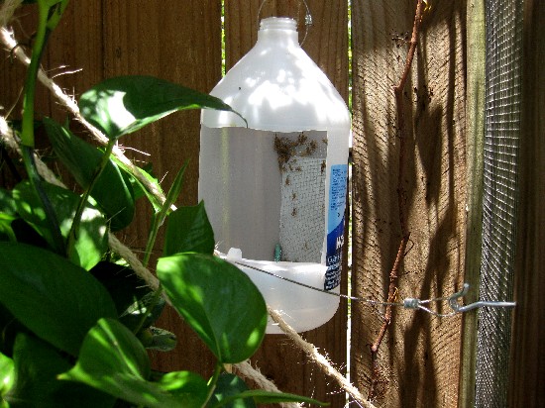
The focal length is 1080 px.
Looking at this picture, how long is the plant stem at [87, 193] in centimetres? A rough figure will do.
=> 8 centimetres
How long does the white plastic jug at [279, 174] measure from end to end in centimetres? A rough figure will do.
=> 32 centimetres
How long is the metal screw hook at its longest point in centimetres? A rough figure will do.
=> 6 centimetres
